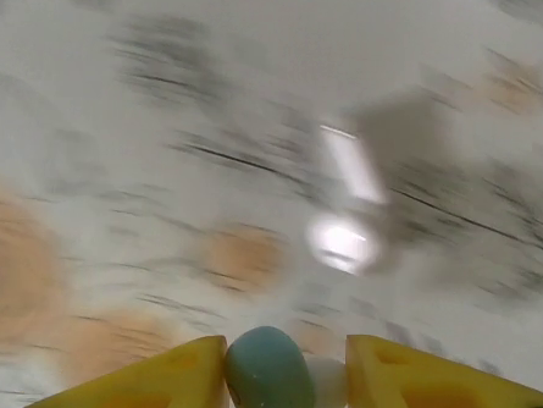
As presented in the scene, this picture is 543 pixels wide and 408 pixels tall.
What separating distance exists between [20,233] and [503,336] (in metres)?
0.12

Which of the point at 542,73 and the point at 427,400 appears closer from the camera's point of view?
the point at 427,400

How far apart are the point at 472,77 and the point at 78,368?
109 mm

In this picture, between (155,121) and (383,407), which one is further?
(155,121)

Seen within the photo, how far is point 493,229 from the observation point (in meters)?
0.11

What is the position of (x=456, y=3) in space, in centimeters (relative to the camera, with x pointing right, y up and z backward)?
(3.8, 4.1, -9.3)

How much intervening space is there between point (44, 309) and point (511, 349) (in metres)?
0.11

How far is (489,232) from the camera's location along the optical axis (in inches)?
4.35

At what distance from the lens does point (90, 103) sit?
0.305 feet

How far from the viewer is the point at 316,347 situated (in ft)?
0.38

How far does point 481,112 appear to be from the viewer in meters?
0.10

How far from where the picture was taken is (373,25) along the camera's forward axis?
0.305 feet

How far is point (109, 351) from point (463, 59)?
10.1cm

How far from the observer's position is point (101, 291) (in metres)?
0.11

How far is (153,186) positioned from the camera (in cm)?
9.9

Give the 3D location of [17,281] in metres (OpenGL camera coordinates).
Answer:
(-0.054, -0.016, -0.103)

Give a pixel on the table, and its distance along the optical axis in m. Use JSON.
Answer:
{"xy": [71, 69], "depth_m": 0.091}

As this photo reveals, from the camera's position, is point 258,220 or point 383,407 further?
point 258,220

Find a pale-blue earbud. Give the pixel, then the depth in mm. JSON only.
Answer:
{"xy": [269, 389], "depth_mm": 86}
